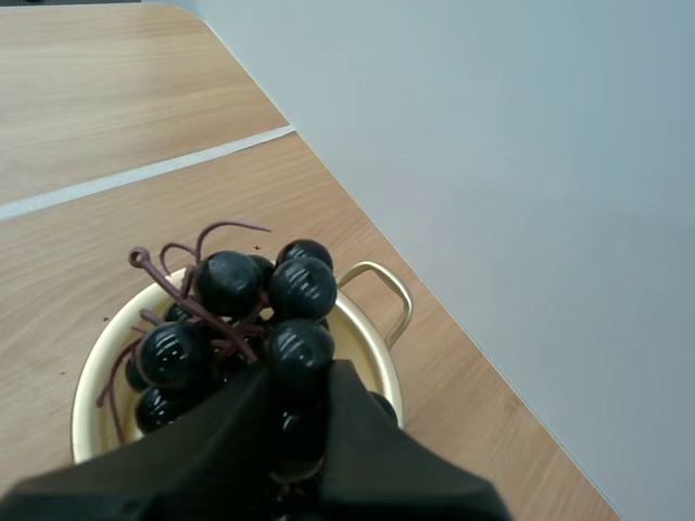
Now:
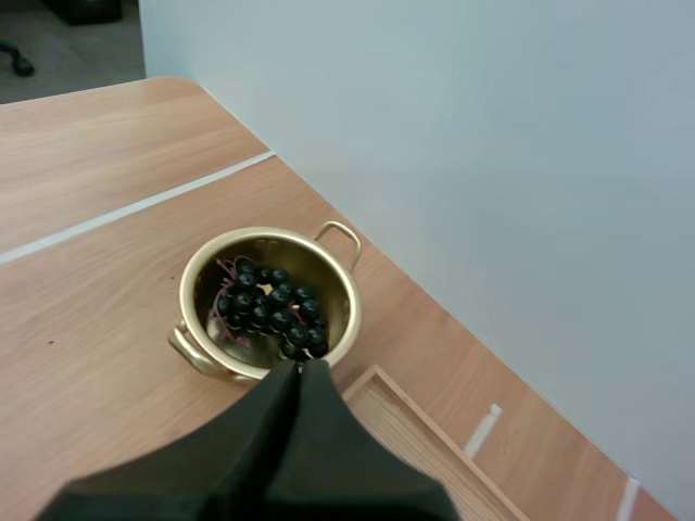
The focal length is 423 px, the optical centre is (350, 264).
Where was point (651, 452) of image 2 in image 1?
out of view
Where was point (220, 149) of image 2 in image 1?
[219, 115]
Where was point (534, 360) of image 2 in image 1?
[653, 505]
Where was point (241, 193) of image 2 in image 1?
[238, 185]
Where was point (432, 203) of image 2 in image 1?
[531, 244]
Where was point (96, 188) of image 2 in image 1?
[12, 156]
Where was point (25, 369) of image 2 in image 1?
out of view
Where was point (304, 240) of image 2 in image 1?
hidden
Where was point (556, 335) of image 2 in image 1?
out of view
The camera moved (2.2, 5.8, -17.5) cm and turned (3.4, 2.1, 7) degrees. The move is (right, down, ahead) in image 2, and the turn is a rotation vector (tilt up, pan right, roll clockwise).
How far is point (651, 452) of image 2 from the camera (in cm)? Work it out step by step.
In image 1: out of view, so can't triangulate
Depth: about 43.8 cm
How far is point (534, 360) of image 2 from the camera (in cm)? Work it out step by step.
In image 1: (653, 505)
Lens distortion: small
Corrected for the turn = (653, 505) rotated by (-3.4, -2.1, -7) degrees = (668, 494)
Parallax in x = 668 - 534 = 134 px
Pixels from centre = 668 - 350 = 318 px
Depth = (focal length * move right - pixels from centre * move ahead) / parallax = (423 * 2.2 - 318 * (-17.5)) / 134 = (930.6 - (-5565)) / 134 = 6495.6 / 134 = 48.5 cm
